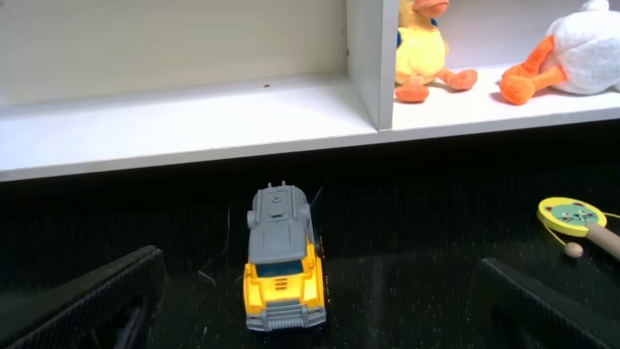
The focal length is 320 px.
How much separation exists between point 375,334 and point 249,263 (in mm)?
104

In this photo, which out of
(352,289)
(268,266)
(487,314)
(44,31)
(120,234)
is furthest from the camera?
(44,31)

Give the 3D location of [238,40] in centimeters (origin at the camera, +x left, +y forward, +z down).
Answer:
(9.4, 42.2, -17.8)

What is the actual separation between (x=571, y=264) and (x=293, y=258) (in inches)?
9.35

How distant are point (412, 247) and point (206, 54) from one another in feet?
1.160

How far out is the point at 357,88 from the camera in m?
0.378

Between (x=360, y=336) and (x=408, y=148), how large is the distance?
28.2cm

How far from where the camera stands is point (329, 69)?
0.450 metres

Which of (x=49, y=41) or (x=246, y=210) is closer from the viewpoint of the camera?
(x=246, y=210)

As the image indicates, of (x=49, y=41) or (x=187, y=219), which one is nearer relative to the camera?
(x=187, y=219)

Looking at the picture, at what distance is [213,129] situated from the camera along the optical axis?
0.325m

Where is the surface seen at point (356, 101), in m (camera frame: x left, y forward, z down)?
(-0.051, 0.356, -0.080)

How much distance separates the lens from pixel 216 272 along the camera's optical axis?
0.959 ft

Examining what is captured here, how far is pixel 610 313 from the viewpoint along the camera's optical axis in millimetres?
235

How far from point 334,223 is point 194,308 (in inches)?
6.04

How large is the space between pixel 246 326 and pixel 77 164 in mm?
214

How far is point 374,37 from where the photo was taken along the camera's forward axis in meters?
0.274

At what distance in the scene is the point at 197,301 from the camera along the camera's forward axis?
10.54 inches

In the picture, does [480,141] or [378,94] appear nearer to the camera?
[378,94]

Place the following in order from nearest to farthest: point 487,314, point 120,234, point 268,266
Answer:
1. point 487,314
2. point 268,266
3. point 120,234

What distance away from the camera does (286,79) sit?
441mm

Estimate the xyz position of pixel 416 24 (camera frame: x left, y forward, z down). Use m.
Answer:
(-0.112, 0.339, -0.158)

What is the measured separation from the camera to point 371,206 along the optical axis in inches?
13.95
